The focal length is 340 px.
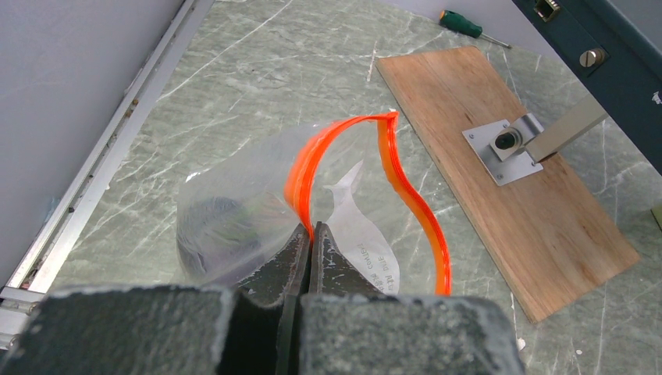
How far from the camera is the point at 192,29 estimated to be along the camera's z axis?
1.705ft

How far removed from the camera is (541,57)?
2.240ft

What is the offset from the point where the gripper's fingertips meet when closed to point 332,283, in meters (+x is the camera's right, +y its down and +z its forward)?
(0.007, 0.005, -0.068)

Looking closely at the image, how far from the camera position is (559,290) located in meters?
0.42

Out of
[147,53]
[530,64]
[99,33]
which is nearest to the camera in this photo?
[99,33]

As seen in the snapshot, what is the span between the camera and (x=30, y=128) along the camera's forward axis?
332 mm

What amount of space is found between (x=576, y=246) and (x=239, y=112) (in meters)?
0.50

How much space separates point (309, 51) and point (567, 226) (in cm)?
46.8

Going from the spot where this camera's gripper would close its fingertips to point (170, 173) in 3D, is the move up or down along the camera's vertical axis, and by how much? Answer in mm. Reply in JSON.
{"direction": "up", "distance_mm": 37}

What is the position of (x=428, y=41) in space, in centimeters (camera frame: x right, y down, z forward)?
(18.3, -27.7, 62.5)

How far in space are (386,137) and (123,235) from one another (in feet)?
1.03

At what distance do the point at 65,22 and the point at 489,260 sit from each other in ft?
1.83

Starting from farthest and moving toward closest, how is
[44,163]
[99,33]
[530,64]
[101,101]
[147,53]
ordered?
[530,64]
[147,53]
[101,101]
[99,33]
[44,163]

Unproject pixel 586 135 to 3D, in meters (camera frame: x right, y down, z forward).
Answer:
(0.461, -0.097, 0.598)

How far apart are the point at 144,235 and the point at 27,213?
0.391 feet

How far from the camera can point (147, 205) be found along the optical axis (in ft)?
1.24

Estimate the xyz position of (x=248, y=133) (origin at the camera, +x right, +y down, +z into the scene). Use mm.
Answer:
(-108, -75, 449)

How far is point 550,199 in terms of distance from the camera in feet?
1.62

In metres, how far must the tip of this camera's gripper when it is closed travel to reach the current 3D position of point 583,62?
0.21

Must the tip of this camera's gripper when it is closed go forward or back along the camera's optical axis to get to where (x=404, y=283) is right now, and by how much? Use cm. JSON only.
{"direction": "forward", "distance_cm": 24.9}

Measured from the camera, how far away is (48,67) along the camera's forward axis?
0.34 metres

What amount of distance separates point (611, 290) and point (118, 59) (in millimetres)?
735

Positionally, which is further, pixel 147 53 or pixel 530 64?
pixel 530 64

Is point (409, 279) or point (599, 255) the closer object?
point (409, 279)

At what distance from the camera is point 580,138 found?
592 millimetres

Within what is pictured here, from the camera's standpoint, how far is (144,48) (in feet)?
1.62
